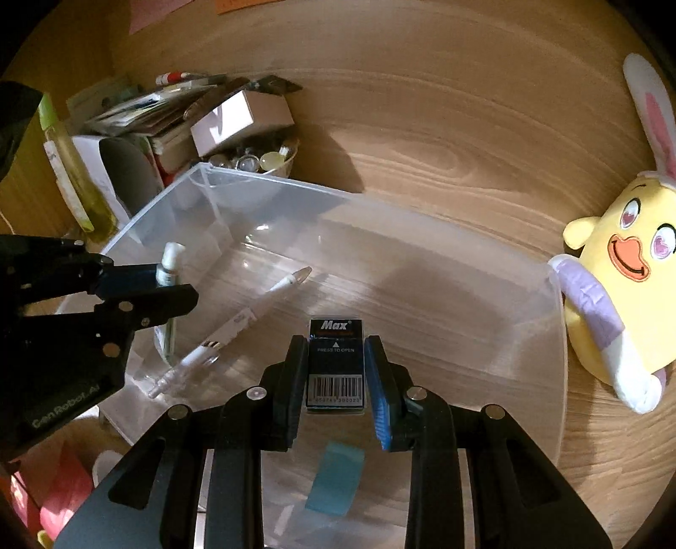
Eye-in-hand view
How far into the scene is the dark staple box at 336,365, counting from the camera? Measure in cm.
11.5 centimeters
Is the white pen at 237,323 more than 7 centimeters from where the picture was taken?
yes
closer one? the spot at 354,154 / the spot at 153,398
the spot at 153,398
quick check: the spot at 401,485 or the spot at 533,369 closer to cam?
the spot at 401,485
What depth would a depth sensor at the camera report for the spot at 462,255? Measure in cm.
13.8 centimeters
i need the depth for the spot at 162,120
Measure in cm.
16.4 centimeters
